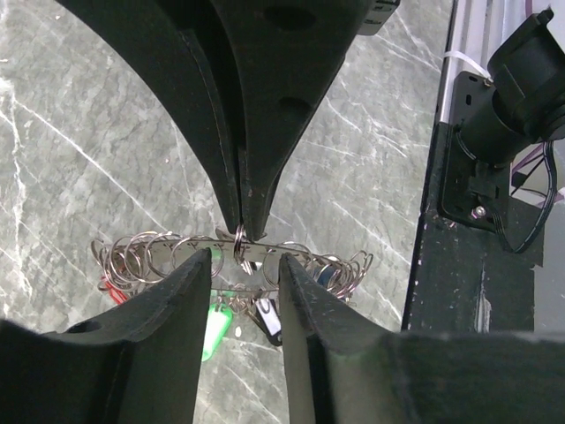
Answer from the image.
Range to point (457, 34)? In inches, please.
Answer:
19.9 inches
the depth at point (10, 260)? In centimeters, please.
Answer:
29.8 centimeters
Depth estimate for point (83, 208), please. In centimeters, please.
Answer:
32.6 centimeters
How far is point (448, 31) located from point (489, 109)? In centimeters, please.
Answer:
20.0 centimeters
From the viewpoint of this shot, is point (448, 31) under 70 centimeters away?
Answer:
yep
